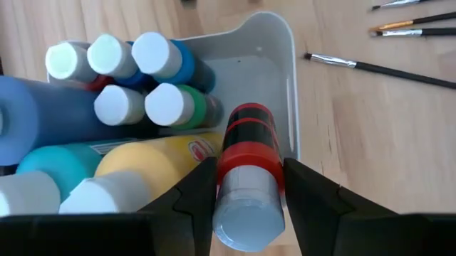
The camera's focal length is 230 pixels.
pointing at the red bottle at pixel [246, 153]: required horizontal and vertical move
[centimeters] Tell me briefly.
It needs 0.3 cm to the left and 1.3 cm up.
